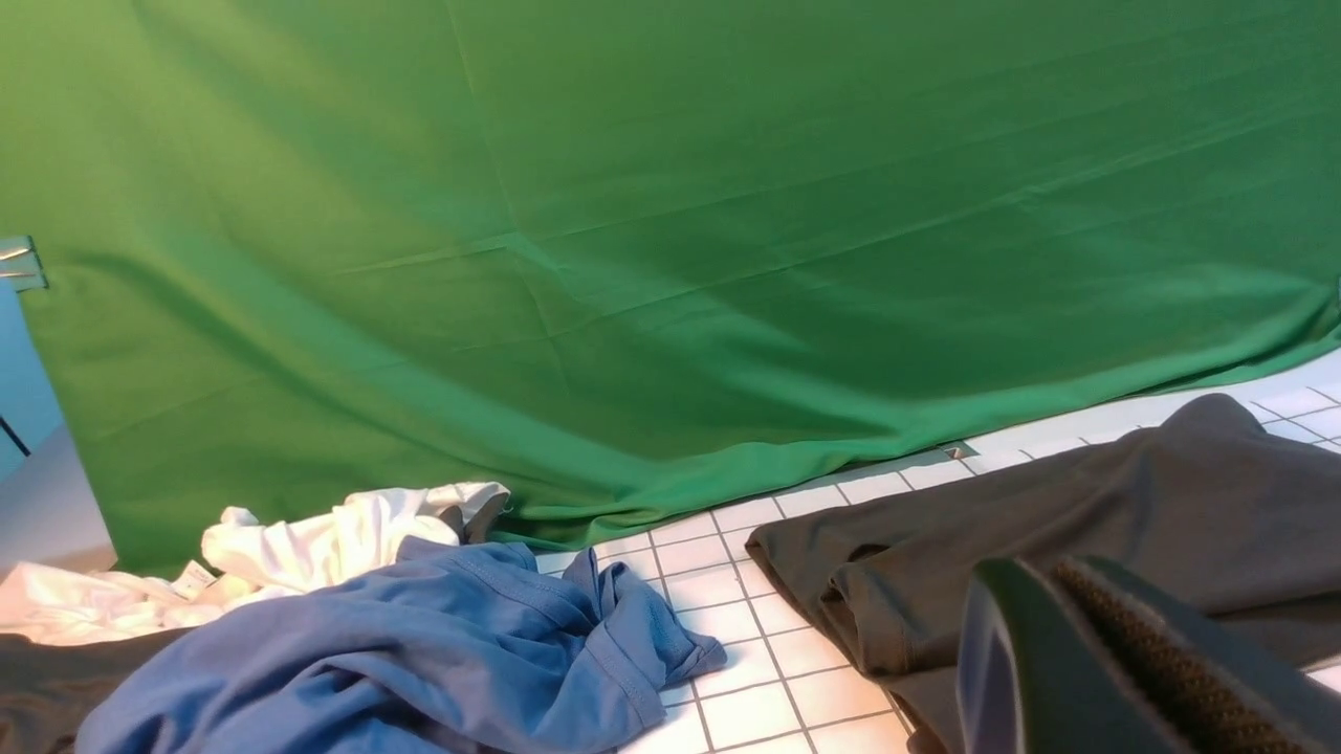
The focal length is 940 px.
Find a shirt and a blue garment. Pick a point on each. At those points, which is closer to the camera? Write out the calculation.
Shirt: pixel (1048, 525), depth ~ 52.4 cm
Blue garment: pixel (419, 648), depth ~ 44.1 cm
Comparison: 44.1 < 52.4
Answer: blue garment
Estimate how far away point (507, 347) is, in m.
0.67
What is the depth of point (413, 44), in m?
0.59
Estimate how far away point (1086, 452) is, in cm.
66.0
